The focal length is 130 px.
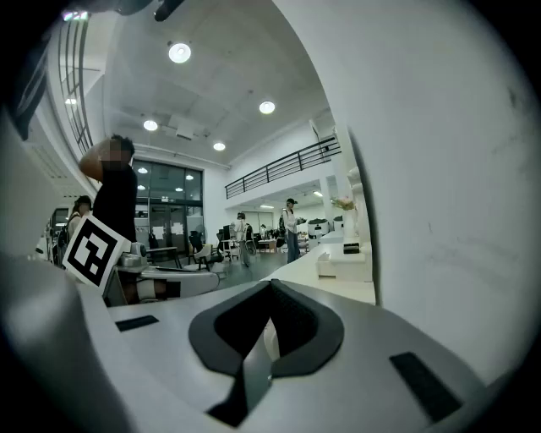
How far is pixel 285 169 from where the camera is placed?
183.32 inches

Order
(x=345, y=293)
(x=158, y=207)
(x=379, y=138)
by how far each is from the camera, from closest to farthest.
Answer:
1. (x=379, y=138)
2. (x=345, y=293)
3. (x=158, y=207)

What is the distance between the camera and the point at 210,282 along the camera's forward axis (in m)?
0.149

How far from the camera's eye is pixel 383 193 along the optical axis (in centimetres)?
25.7

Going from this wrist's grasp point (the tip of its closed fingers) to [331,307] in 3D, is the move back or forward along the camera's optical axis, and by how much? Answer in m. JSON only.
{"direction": "back", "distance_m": 0.047}

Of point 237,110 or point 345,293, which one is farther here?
point 237,110

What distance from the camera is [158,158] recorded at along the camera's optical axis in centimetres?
419.7

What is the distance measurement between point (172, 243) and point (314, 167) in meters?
6.222

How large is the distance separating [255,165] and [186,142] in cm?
330.4

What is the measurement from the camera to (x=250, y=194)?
5.556m

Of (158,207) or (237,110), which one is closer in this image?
(237,110)

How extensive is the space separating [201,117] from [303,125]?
12.690ft

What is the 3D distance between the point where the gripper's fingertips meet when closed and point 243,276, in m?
2.931

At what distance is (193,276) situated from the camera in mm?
134

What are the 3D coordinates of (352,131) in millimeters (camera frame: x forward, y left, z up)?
(462, -370, 393)

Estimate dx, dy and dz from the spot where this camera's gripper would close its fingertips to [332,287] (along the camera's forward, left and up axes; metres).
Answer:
(0.280, -0.220, -0.190)

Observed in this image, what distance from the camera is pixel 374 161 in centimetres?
28.0

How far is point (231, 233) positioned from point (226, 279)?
1628mm

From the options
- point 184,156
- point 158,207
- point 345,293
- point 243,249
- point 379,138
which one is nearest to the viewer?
point 379,138

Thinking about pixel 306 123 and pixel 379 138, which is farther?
pixel 306 123

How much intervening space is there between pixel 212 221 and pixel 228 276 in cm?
378.8

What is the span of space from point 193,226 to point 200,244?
2.526 metres

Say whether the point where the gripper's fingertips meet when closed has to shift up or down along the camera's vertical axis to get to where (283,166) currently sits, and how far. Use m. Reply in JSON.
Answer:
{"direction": "up", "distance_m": 2.026}

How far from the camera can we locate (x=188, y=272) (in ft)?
0.456

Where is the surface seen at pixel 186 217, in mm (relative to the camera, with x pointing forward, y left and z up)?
(5141, 3825, -26)

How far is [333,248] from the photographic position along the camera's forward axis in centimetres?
98.8

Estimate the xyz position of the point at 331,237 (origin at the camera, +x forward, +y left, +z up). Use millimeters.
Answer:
(1714, -867, -287)
